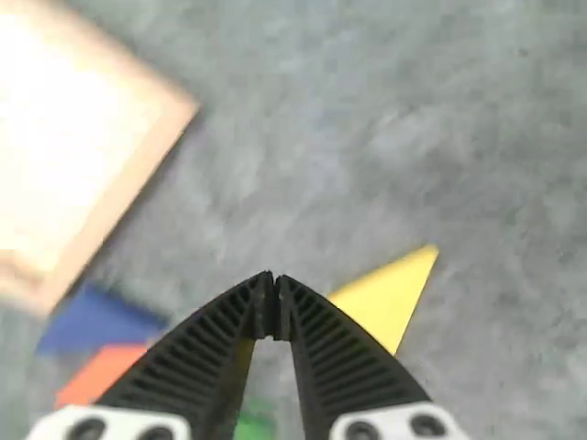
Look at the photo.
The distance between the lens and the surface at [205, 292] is 199 millimeters.
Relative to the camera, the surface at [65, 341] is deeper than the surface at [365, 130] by 36 millimeters.
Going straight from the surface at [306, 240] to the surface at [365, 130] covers 55 millimeters.
